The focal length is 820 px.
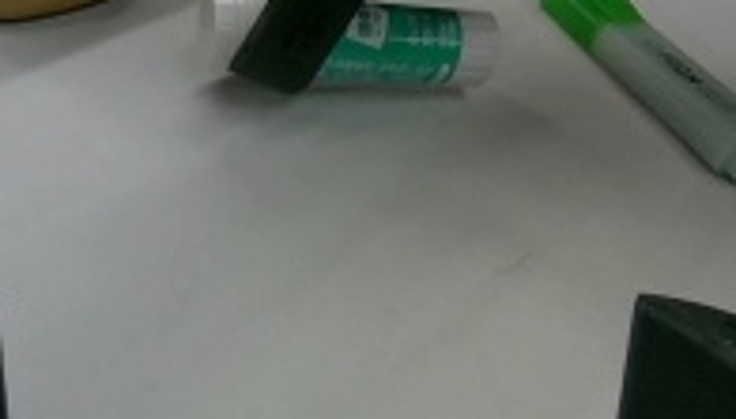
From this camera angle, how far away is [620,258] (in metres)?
0.25

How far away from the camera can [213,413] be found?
182mm

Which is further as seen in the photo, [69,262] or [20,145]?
[20,145]

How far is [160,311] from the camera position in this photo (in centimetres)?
20.1

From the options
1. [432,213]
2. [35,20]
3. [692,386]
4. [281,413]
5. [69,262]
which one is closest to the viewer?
[692,386]

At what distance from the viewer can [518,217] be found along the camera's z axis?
0.26m

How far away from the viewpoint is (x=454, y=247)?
9.50 inches

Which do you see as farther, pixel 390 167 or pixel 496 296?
pixel 390 167

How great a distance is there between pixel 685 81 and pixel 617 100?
0.076 feet

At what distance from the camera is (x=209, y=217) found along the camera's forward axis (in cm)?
23.1

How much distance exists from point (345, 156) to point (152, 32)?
92 millimetres

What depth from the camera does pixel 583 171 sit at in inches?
11.10

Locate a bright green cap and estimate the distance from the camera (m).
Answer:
(590, 5), 0.340 m

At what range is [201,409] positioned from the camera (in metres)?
0.18

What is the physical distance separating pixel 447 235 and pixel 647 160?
89 millimetres

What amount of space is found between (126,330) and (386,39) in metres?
0.13

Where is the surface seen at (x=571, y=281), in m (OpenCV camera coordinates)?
(0.056, 0.021, 0.240)

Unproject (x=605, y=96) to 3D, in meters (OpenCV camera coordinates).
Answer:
(0.085, -0.040, 0.320)
